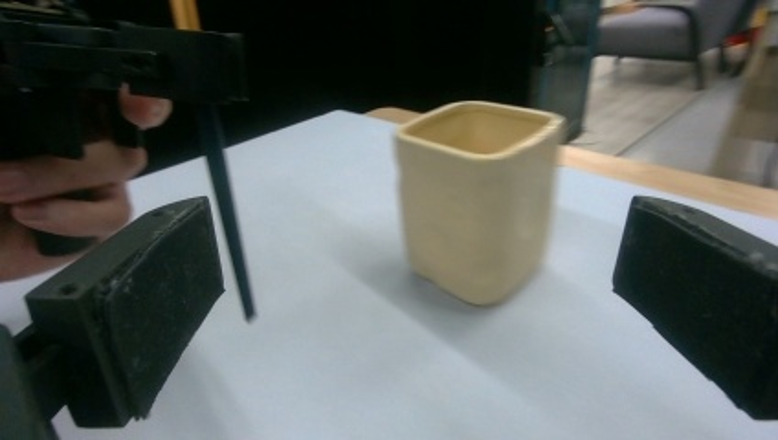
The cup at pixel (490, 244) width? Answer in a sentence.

Measured across, the cup at pixel (490, 244) comes to 0.10 meters.

